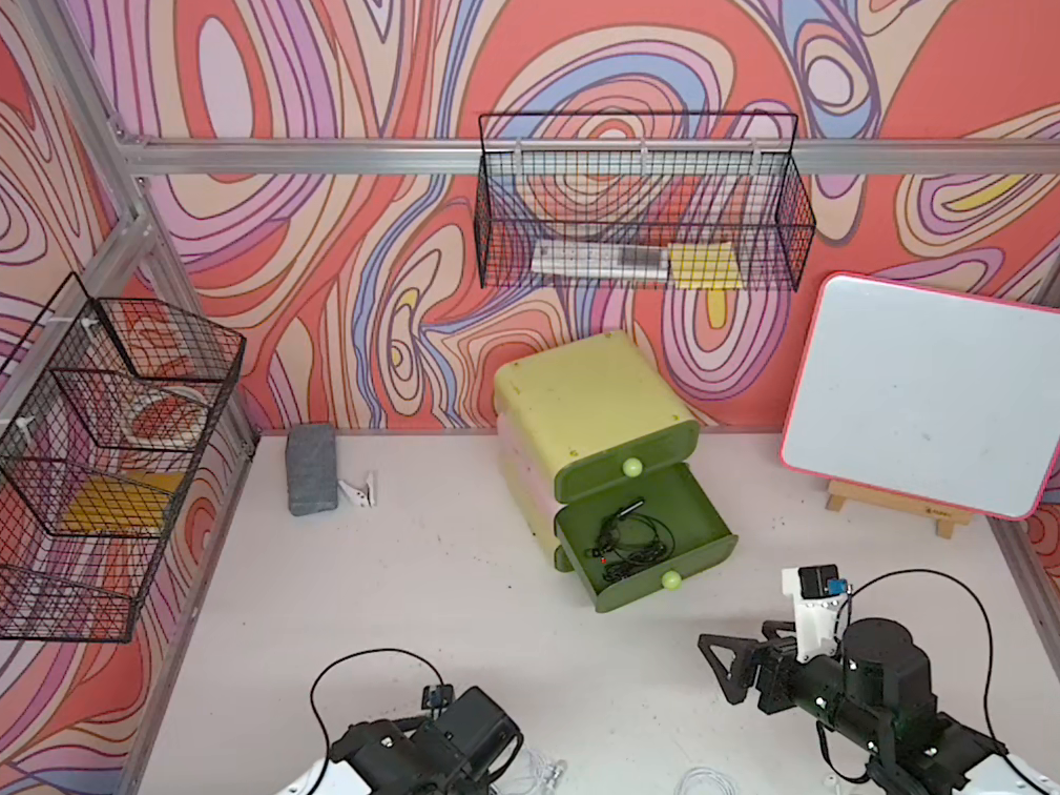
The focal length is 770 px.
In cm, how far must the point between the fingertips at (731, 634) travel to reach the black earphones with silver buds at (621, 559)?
18.2
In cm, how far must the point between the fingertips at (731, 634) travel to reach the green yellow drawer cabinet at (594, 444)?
26.8
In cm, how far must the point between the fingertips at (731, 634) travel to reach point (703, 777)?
17.6
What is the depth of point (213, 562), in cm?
110.3
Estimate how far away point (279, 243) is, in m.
1.013
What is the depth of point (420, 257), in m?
1.035
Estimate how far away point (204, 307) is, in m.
1.072
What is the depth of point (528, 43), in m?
0.839
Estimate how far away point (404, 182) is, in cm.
95.4
